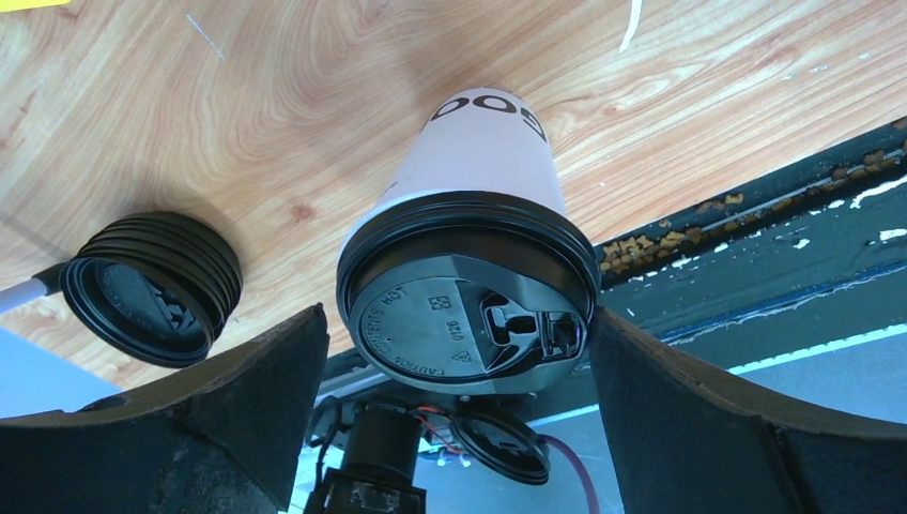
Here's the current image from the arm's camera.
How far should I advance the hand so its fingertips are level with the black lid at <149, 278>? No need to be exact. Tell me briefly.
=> About 8 centimeters.
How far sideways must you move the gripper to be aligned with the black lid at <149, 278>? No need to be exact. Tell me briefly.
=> 19 centimeters left, more or less.
